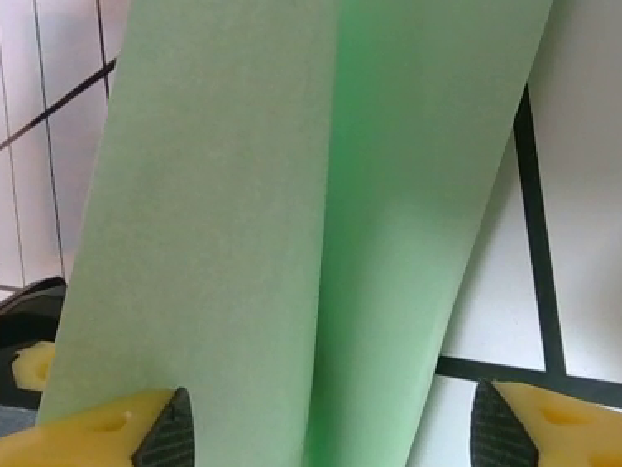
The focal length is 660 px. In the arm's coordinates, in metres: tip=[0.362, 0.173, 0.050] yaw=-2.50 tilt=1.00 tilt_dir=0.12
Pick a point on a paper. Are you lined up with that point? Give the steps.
Paper: pixel (196, 272)
Where the gripper would land, going straight down: (509, 365)
Offset right in the picture ≈ -0.016 m
Offset up in the picture ≈ 0.021 m
Picture right, in the arm's axes = (cos(yaw), sin(yaw)) = (cos(-2.50), sin(-2.50)) = (-0.801, -0.598)
Picture up, in the arm's axes = (-sin(yaw), cos(yaw)) = (0.598, -0.801)
Move = offset right × picture right + offset up × picture up = -0.016 × (-0.801, -0.598) + 0.021 × (0.598, -0.801) = (0.025, -0.007) m
Target = tip + move = (0.362, 0.173) + (0.025, -0.007) = (0.387, 0.166) m
Length of the move = √(0.025² + (-0.007)²) = 0.026 m
Lined up (within 0.02 m)? 0.026 ≥ 0.02, so no
